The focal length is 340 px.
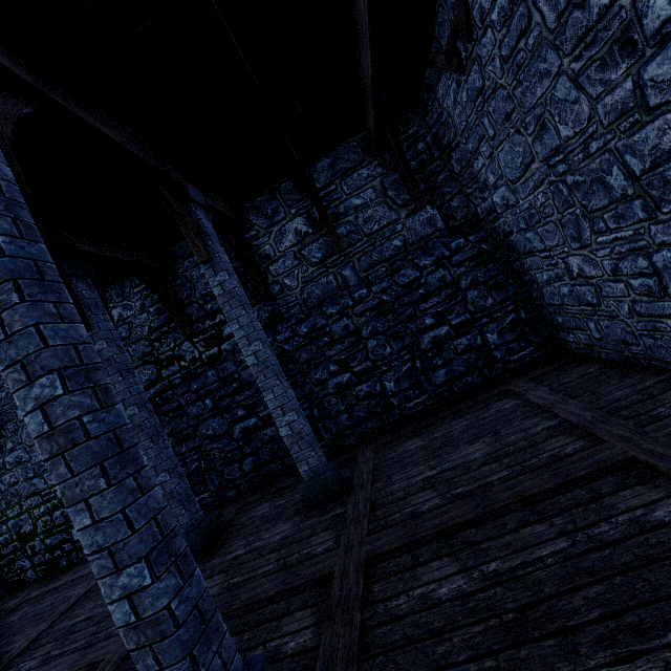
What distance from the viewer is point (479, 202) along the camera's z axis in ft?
22.0

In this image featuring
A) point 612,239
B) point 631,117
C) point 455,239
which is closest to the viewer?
point 631,117

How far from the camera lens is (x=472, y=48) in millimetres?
4730

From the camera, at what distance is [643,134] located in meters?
3.02

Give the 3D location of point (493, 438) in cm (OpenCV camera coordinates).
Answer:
(213, 139, 453)

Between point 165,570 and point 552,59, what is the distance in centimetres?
569

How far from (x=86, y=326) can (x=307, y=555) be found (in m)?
4.94

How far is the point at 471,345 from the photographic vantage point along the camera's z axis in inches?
263

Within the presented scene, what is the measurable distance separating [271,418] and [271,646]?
4.80 meters

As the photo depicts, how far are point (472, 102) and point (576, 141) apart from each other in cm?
229

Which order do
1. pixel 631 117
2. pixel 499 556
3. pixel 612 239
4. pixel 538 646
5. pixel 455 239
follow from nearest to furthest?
pixel 538 646
pixel 499 556
pixel 631 117
pixel 612 239
pixel 455 239

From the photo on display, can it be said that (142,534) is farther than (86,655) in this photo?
No

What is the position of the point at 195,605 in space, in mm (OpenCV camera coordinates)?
(-881, 1699, 2111)

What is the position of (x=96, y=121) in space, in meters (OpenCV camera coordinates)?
(-2.71, -2.44, 3.82)

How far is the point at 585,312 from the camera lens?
519cm

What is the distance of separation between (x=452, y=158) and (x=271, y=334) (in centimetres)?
532

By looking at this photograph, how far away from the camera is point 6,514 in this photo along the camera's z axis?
9188mm

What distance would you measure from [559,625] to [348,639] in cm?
147

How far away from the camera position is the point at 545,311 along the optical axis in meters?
6.42

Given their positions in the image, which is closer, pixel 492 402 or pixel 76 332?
pixel 76 332

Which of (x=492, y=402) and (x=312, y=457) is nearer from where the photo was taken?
(x=312, y=457)

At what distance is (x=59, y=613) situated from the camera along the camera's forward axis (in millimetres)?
5863

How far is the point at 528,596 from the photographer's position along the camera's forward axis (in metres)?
2.24
